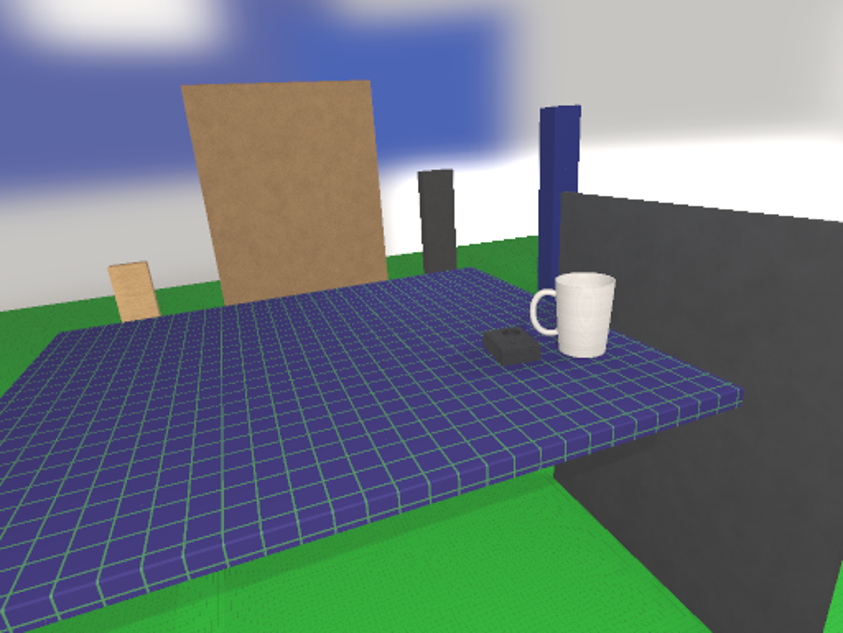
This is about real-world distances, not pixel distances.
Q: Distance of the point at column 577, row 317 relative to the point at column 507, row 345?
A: Roughly 0.115 metres.
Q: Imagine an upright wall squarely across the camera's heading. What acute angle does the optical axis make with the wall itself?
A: Roughly 71 deg.
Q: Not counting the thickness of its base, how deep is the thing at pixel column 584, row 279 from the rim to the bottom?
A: Roughly 0.114 metres.
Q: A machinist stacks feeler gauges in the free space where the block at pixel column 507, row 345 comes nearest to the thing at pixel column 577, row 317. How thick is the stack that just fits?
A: Roughly 0.015 metres.
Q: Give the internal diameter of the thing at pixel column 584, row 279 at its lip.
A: Roughly 0.087 metres.
